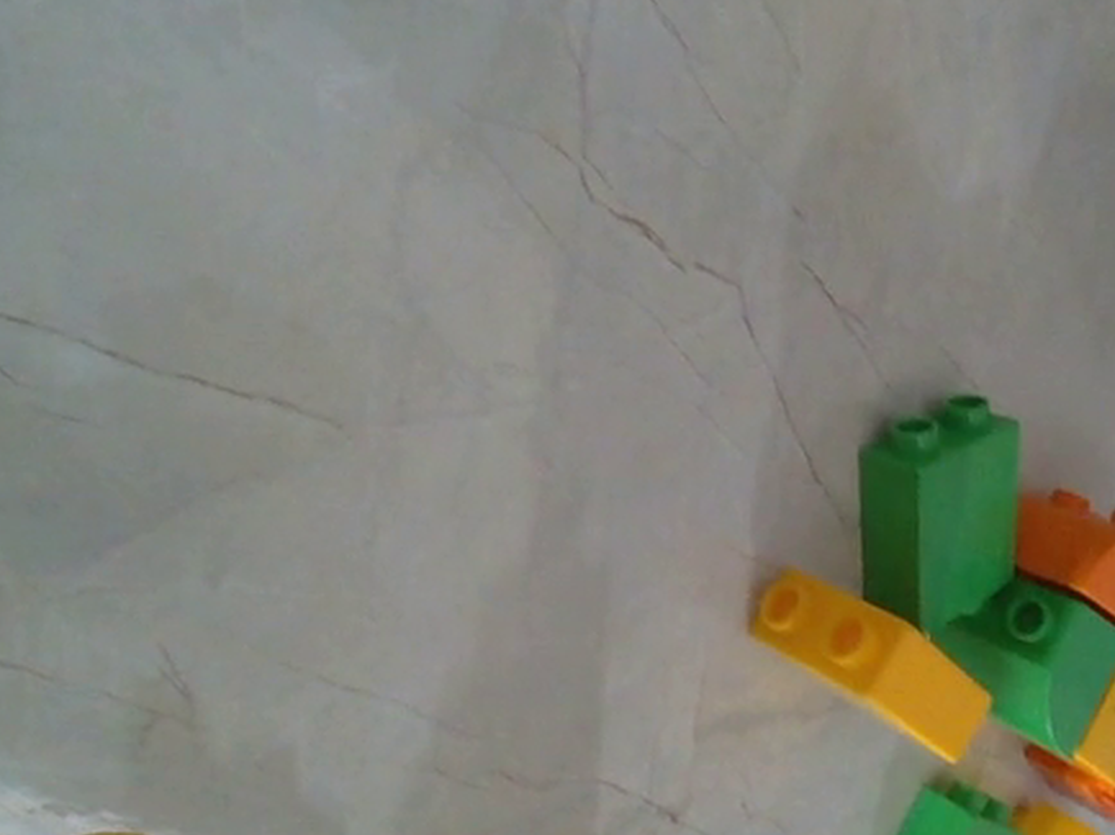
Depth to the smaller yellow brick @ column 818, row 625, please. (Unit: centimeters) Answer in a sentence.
From where the picture was taken, the smaller yellow brick @ column 818, row 625 is about 18.2 centimeters away.
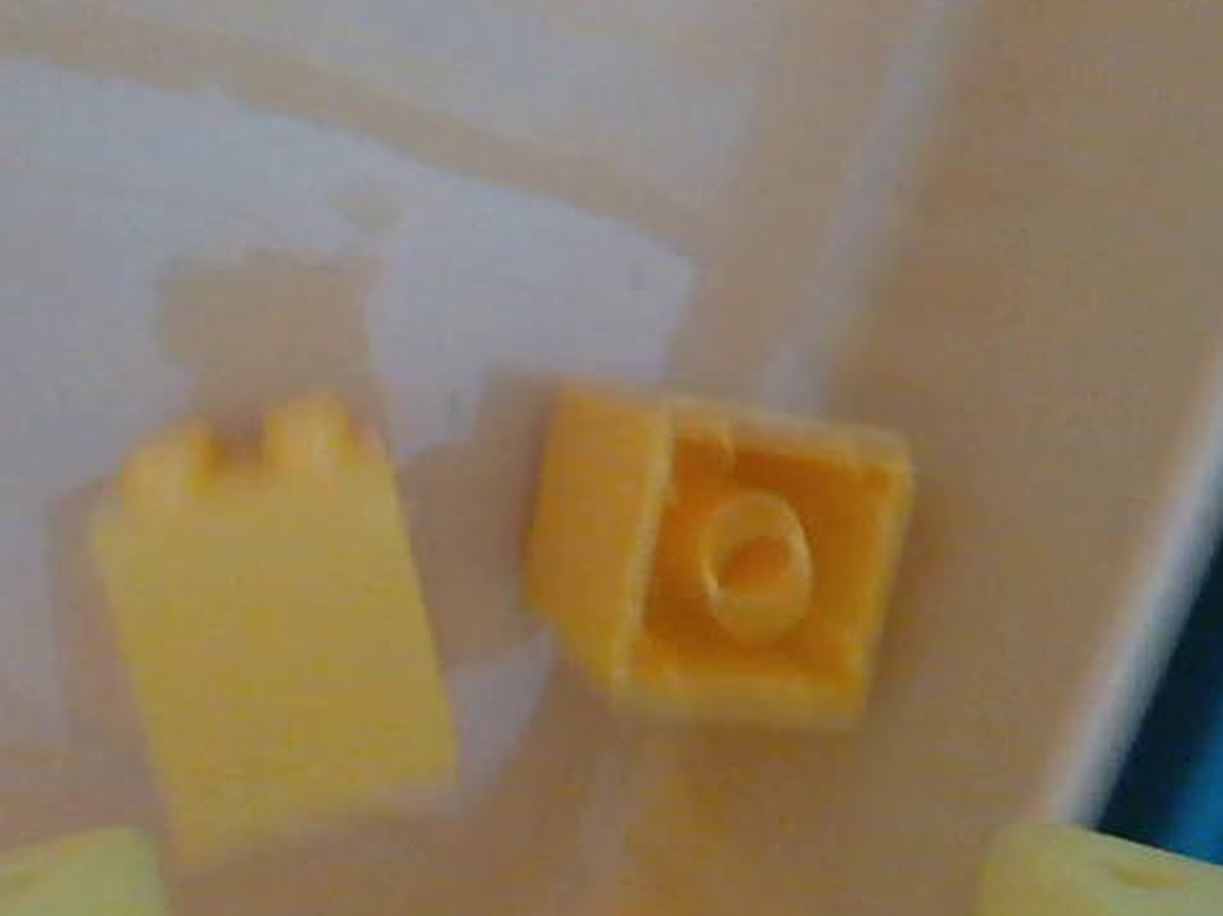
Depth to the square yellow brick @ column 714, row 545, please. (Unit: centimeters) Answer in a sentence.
From where the picture was taken, the square yellow brick @ column 714, row 545 is about 11.8 centimeters away.
